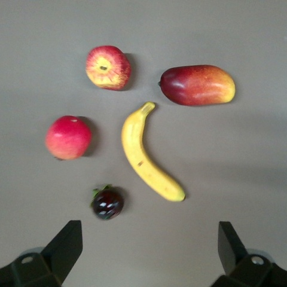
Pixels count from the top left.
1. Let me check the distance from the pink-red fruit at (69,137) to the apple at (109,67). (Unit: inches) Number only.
5.5
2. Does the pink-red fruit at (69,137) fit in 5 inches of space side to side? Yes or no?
yes
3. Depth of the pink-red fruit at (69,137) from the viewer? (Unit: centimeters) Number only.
39.9
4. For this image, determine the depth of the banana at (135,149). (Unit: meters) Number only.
0.414
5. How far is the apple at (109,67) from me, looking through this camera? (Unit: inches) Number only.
14.4
